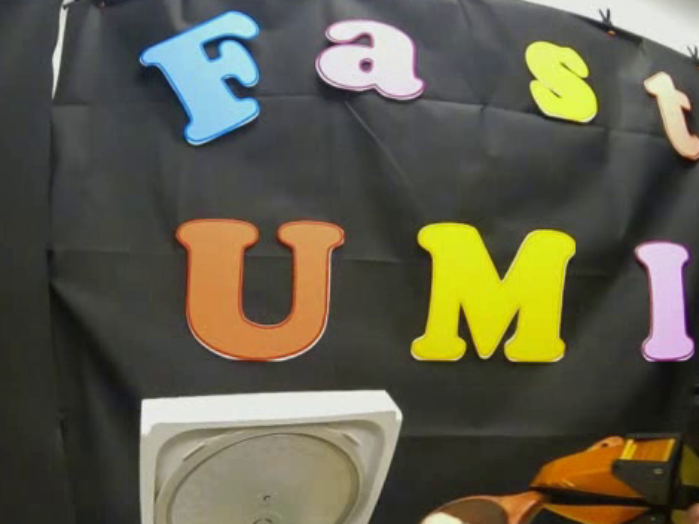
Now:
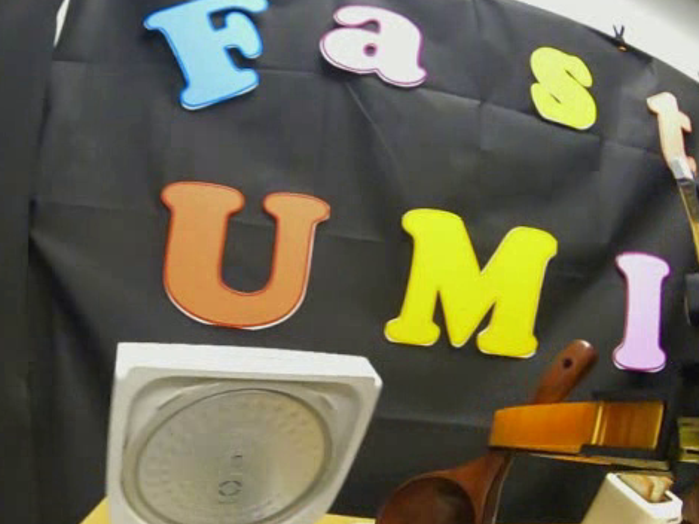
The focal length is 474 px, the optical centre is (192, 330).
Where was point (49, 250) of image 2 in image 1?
[71, 299]
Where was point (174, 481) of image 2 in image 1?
[207, 523]
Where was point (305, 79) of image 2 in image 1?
[305, 102]
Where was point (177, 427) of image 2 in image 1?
[205, 475]
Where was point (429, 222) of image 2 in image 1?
[444, 236]
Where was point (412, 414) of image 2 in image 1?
[445, 430]
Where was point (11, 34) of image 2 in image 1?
[9, 82]
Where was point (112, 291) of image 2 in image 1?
[137, 334]
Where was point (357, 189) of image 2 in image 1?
[369, 210]
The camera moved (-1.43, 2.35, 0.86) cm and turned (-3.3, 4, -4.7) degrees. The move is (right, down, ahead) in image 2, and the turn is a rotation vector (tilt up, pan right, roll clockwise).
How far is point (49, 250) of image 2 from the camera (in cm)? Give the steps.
Same point in image 1: (71, 299)
Lens distortion: too large to triangulate
Depth ≈ 87.6 cm
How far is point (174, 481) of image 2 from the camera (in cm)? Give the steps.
Same point in image 1: (207, 523)
Lens distortion: too large to triangulate
Depth ≈ 40.0 cm
